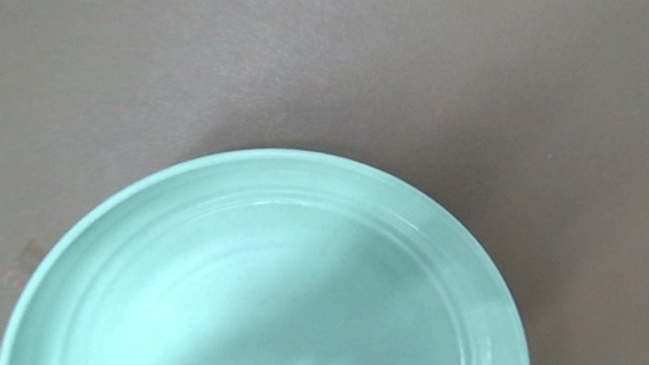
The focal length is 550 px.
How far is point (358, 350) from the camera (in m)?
0.22
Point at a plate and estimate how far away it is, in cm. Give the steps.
Location: (255, 279)
Opposite edges: (4, 338), (519, 320)
Span in pixels = sqrt((519 - 4)**2 + (338 - 320)**2) = 515 px
Real span ~ 18.6 cm
Distance from the camera = focal length * real span / span in pixels = 550 * 18.6 / 515 = 19.9 cm
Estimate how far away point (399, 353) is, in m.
0.22
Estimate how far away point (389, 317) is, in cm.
22.1
